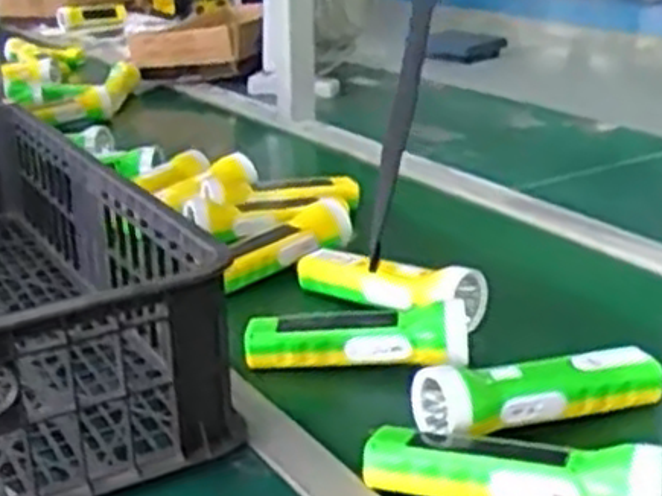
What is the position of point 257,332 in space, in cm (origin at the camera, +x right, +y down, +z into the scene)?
(-5.8, 6.7, 79.4)

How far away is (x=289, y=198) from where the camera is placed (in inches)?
42.72

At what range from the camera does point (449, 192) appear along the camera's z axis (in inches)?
44.76

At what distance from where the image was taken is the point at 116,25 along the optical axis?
2182mm

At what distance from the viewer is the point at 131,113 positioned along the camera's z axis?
163.5 centimetres

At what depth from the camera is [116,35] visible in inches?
82.79

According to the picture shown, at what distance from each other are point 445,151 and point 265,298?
545 mm

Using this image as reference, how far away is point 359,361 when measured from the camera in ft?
2.569

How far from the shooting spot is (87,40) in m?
2.098

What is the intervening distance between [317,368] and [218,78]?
3.308 feet

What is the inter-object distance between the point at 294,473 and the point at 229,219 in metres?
0.399

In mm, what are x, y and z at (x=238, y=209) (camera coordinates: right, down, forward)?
(-95, -39, 1022)

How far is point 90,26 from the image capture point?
85.83 inches

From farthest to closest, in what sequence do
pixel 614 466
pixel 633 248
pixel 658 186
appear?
pixel 658 186 > pixel 633 248 > pixel 614 466

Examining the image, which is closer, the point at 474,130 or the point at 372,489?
the point at 372,489

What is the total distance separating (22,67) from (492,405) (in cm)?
138.3

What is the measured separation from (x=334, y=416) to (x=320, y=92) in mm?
915

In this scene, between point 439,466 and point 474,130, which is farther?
point 474,130

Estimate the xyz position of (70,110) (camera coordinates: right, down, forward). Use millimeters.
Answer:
(-395, -210, 1506)

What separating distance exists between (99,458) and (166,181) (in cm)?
53.3

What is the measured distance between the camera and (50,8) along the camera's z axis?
2.191m

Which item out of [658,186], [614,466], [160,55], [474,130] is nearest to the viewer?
[614,466]
